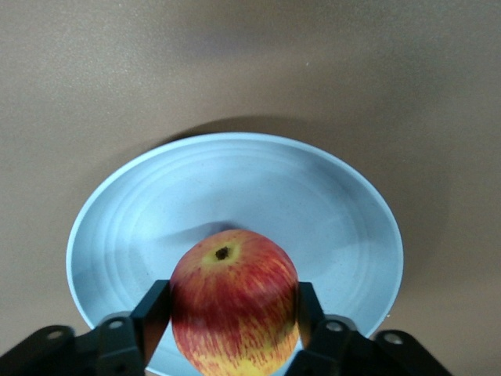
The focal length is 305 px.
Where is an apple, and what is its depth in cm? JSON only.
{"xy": [234, 303], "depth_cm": 12.7}
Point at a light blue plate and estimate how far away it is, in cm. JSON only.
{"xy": [235, 189], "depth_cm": 17.1}
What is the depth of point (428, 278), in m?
0.216
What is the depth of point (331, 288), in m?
0.204
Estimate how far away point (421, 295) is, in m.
0.224
